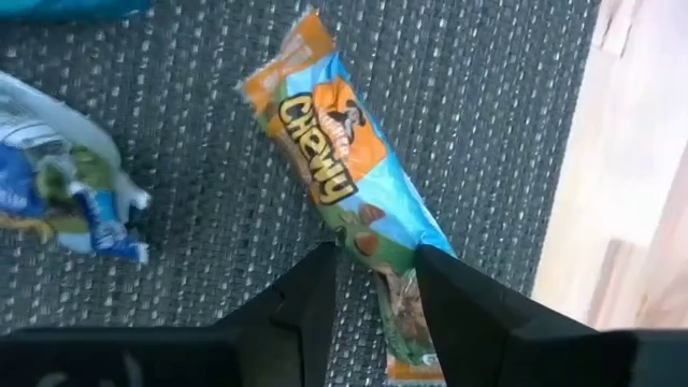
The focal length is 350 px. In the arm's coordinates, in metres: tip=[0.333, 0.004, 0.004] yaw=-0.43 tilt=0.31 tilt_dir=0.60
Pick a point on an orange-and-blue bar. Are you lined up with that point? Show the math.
Orange-and-blue bar: at (342, 199)
Spot straight below the gripper: (379, 255)
Error right in the image: about -0.011 m
Error up in the image: about 0.018 m
Image right, in the arm's axes = (cos(yaw), sin(yaw)) = (cos(-0.43), sin(-0.43)) = (0.909, -0.417)
Image up, in the arm's axes = (-sin(yaw), cos(yaw)) = (0.417, 0.909)
Move = error right * image right + error up * image up = -0.011 * (0.909, -0.417) + 0.018 * (0.417, 0.909) = (-0.002, 0.021) m
New position = tip + move = (0.333, 0.004) + (-0.002, 0.021) = (0.331, 0.025) m
Length of the move = sqrt((-0.002)^2 + 0.021^2) = 0.021 m
Lined up (within 0.02 m)? 0.021 >= 0.02, so no
